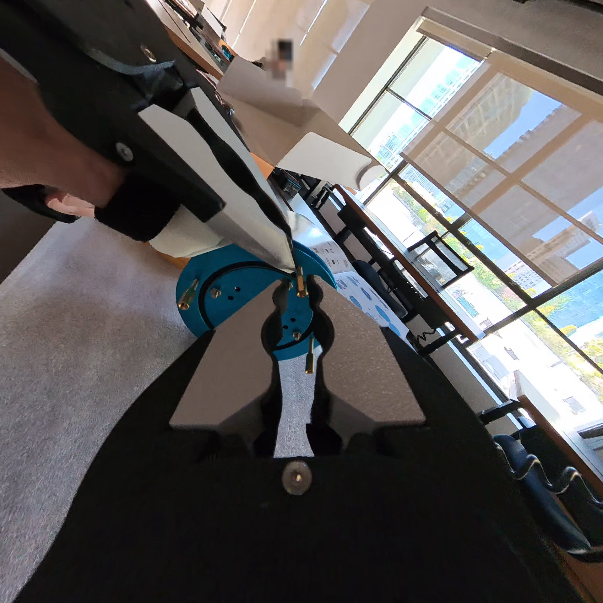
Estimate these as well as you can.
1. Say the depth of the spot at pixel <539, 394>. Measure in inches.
About 55 inches
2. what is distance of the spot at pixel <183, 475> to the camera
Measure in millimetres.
About 51 millimetres
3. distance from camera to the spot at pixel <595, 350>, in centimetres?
About 242 centimetres
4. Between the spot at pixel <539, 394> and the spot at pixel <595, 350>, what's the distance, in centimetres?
About 182 centimetres
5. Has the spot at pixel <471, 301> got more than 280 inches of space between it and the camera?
No
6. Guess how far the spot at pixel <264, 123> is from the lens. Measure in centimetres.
About 63 centimetres
